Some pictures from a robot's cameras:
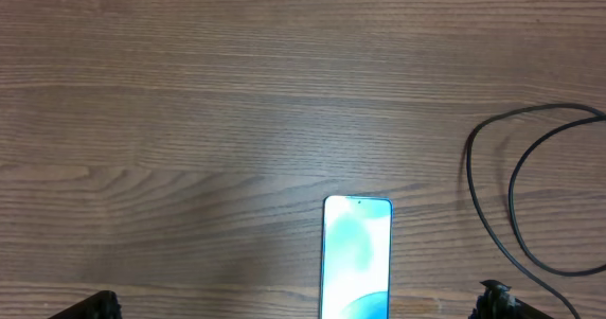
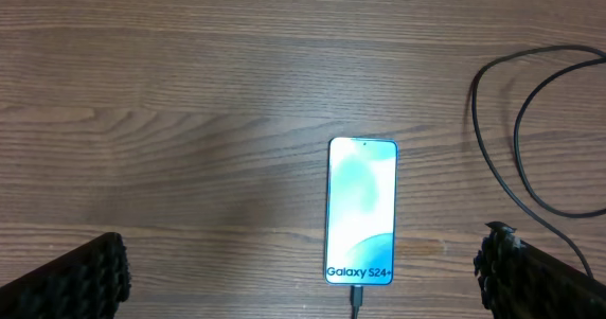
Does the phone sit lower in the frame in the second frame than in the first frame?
No
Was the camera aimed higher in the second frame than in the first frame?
No
